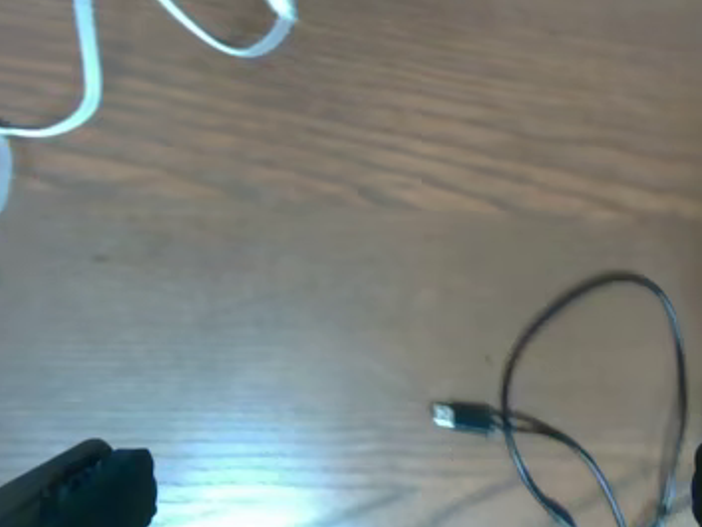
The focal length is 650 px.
Query: Check whether the distance from the camera to pixel 219,227 exceeds 80 centimetres. True or false?
Result: false
Query: Let me know the depth of pixel 504,261. (in centimeters) Spell it out.
Result: forty-three centimetres
Query: Which of these two is further from the camera: pixel 468,217, pixel 0,90?
Result: pixel 468,217
Query: What's the z-distance of pixel 249,496 from the camera (centimeters)? Spell it out.
Result: thirty-nine centimetres
Query: Where along the depth axis is pixel 172,265, counting from the camera (centimeters)? Spell it out.
Result: thirty-eight centimetres
Query: What is the distance between the camera and pixel 6,311 (centimeters)? Spell it out.
Result: thirty-six centimetres
Query: Pixel 172,265 to pixel 0,90, how far (centimeters)? Spell it out.
Result: thirteen centimetres
